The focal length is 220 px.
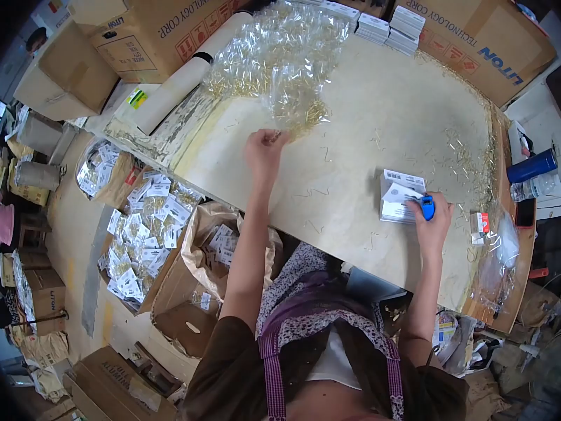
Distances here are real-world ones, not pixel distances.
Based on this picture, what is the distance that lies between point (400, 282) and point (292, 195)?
0.298 meters

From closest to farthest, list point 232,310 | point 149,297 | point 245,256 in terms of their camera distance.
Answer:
point 232,310 < point 245,256 < point 149,297

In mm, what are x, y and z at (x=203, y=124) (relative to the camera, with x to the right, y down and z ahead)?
(-193, -213, 477)

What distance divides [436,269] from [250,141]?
0.423 m

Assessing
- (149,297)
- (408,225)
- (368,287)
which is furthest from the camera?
(149,297)

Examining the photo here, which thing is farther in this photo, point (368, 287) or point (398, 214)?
point (368, 287)

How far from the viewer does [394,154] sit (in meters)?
0.434

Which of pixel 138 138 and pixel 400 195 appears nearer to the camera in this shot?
pixel 400 195

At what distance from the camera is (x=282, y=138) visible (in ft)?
1.324

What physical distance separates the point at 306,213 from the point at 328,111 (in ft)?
0.812

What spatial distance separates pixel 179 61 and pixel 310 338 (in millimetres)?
724

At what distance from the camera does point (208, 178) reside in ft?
1.479

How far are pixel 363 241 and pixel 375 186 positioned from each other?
0.120m

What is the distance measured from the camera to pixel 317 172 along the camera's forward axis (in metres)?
0.438

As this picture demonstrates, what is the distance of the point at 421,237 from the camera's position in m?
0.321

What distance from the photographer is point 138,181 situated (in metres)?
0.737

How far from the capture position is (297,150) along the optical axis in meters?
0.450

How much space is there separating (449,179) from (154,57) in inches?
32.83

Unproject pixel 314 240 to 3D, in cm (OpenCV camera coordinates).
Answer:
(6.7, 5.9, 41.5)

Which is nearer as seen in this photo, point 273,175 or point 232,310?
point 232,310

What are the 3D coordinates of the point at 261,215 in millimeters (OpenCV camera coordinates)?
(-33, 8, 377)

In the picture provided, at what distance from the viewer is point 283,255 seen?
26.53 inches

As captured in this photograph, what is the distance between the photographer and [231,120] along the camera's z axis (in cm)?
47.3
